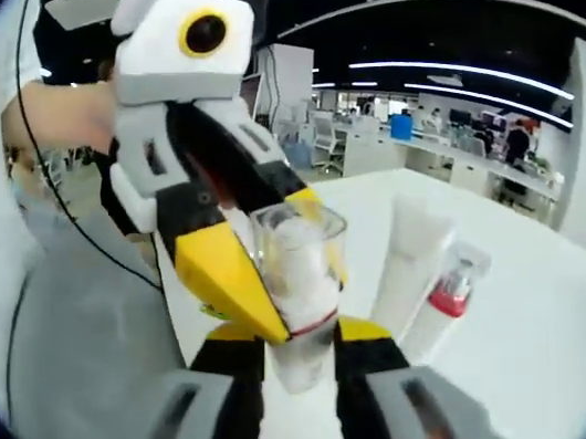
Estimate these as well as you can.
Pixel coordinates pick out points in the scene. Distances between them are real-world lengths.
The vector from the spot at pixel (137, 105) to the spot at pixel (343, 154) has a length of 359.6 centimeters.
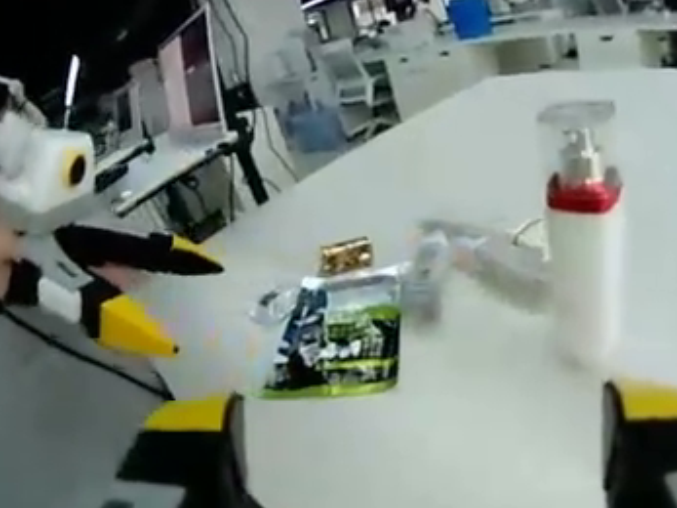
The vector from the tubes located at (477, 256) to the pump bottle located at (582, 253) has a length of 16.4 centimeters.
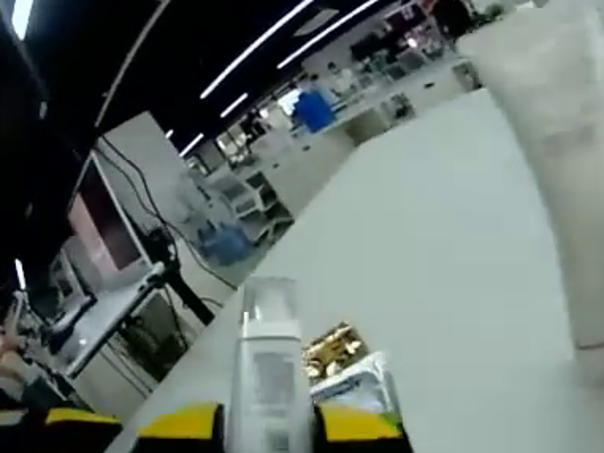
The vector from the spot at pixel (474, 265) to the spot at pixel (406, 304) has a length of 7.7 centimeters.
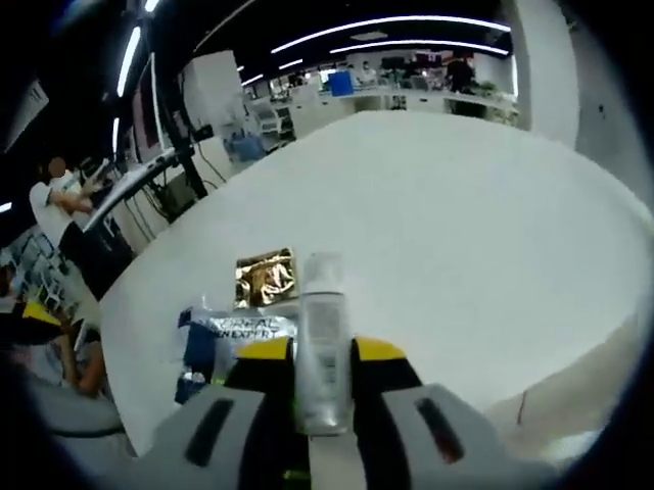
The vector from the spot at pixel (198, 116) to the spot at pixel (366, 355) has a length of 471.1 centimeters.
